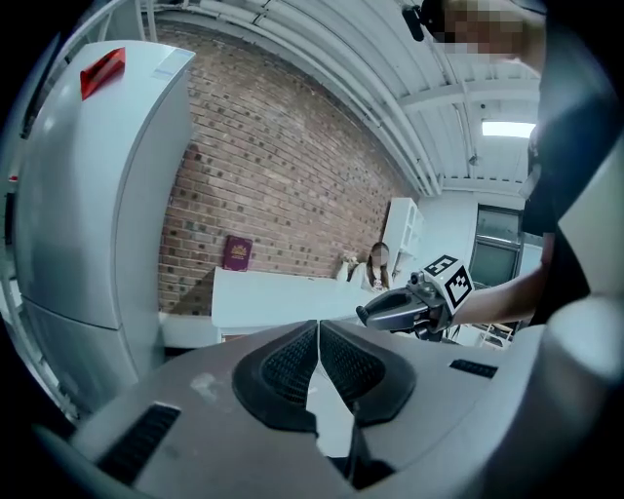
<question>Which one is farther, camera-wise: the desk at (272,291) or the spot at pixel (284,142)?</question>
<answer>Farther: the spot at pixel (284,142)</answer>
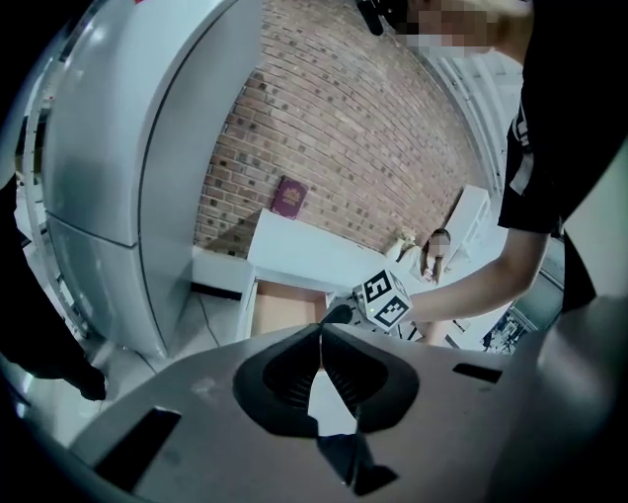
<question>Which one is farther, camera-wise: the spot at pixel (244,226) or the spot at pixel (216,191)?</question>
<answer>Farther: the spot at pixel (244,226)</answer>
